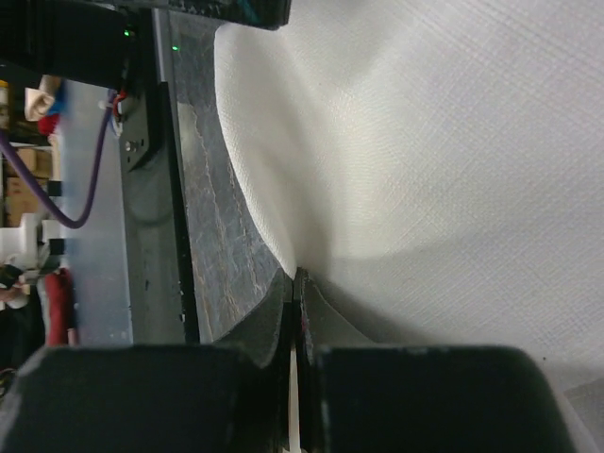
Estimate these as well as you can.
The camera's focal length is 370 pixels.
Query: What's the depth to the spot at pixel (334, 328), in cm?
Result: 8.8 cm
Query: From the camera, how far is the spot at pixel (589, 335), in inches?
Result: 3.2 in
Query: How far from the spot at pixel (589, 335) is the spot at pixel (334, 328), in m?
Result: 0.057 m
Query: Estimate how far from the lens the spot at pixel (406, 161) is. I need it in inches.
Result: 4.6 in
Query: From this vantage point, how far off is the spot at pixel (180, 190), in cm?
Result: 27.6 cm
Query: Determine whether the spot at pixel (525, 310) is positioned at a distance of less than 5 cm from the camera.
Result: no
